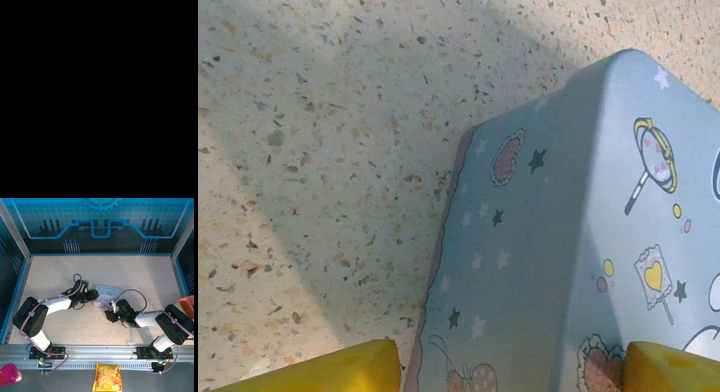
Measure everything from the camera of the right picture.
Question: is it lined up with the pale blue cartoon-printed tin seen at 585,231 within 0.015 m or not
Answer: No.

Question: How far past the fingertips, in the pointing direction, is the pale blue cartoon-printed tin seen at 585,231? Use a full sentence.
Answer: In the gripper's forward direction, the gap from the tips to the pale blue cartoon-printed tin seen at 585,231 measures 0.9 cm.

